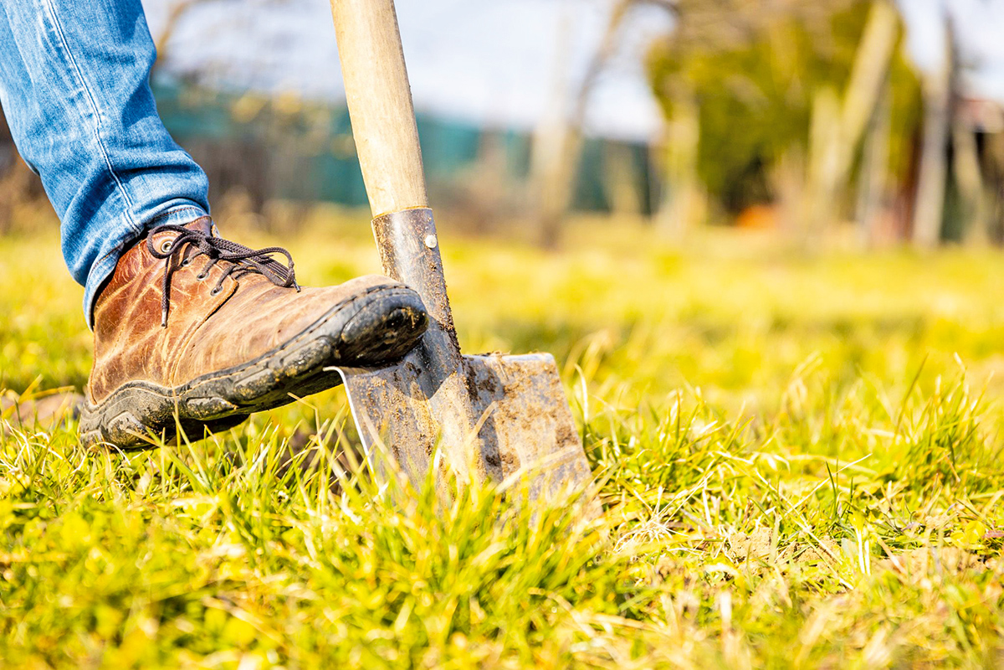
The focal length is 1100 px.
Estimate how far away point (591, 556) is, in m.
0.787
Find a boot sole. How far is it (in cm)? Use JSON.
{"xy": [260, 377], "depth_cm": 80.9}
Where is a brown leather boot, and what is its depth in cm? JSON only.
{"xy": [225, 335], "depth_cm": 85.1}
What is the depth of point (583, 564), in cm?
79.2
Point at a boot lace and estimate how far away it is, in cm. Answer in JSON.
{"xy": [217, 255], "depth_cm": 93.4}
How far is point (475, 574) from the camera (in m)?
0.744
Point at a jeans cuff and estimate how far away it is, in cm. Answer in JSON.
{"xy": [125, 246], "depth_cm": 94.4}
